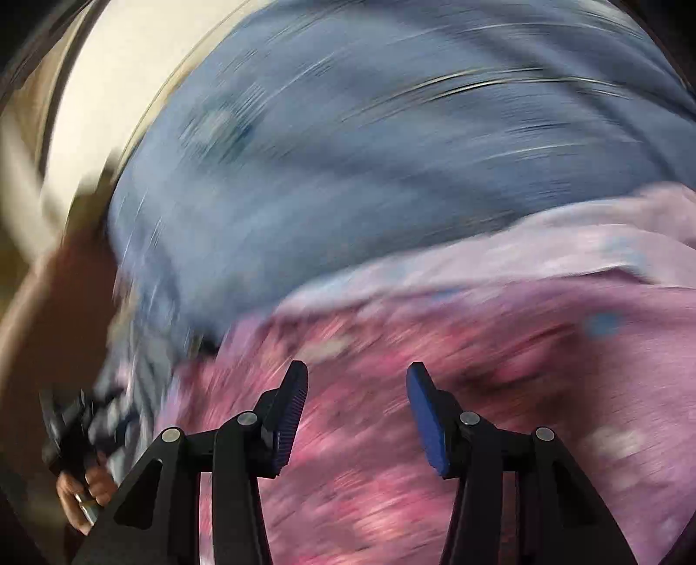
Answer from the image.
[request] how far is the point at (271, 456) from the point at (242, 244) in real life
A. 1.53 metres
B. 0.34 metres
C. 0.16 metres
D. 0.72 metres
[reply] B
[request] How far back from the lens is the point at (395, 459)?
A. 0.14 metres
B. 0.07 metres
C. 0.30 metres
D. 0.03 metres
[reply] A
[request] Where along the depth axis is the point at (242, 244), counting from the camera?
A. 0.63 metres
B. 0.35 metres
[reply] B
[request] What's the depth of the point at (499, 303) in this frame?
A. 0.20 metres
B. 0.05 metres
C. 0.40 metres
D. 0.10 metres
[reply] A
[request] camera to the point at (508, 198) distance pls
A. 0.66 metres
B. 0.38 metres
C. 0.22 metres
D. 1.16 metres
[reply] C
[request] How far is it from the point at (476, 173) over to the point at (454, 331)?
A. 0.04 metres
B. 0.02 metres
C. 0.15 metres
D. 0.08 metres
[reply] C
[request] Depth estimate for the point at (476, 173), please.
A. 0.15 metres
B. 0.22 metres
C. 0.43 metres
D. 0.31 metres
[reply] B
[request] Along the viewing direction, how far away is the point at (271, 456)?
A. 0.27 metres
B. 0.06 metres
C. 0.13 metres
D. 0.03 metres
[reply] B
